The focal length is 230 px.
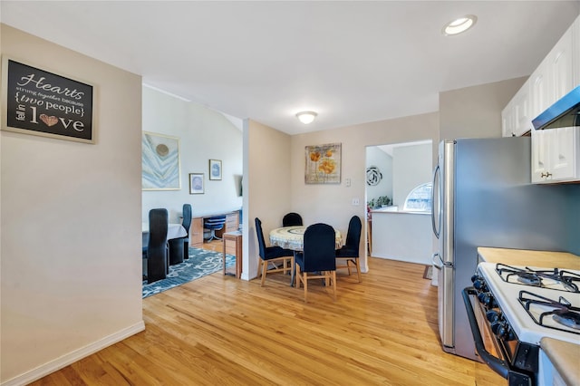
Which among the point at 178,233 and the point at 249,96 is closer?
the point at 249,96

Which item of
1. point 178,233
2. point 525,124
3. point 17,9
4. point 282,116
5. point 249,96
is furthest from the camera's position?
point 178,233

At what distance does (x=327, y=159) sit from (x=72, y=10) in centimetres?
359

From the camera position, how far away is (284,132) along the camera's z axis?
454cm

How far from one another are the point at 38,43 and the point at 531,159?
3769 mm

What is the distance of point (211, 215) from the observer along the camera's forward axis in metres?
6.71

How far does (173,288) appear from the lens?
3.35m

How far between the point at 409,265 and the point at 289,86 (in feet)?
12.4

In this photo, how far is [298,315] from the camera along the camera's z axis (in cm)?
261

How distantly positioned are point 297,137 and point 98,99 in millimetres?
3240

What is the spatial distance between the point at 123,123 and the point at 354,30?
2.16 m

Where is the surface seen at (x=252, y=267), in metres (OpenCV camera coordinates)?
(-0.60, 1.20, 3.75)

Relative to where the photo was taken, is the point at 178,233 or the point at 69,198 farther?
the point at 178,233

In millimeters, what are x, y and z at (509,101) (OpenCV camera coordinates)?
(2227, -932, 2363)

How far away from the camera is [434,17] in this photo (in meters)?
1.54

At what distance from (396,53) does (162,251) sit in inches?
155

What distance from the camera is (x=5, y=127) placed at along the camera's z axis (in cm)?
160

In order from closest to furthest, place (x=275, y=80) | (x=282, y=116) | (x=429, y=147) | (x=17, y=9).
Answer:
(x=17, y=9), (x=275, y=80), (x=282, y=116), (x=429, y=147)

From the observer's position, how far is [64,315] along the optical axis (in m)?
1.86

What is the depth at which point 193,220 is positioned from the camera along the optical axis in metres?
6.06

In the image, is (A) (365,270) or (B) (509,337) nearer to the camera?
(B) (509,337)

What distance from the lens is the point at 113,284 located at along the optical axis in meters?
2.13

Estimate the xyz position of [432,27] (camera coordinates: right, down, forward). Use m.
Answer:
(1.00, -1.16, 1.63)
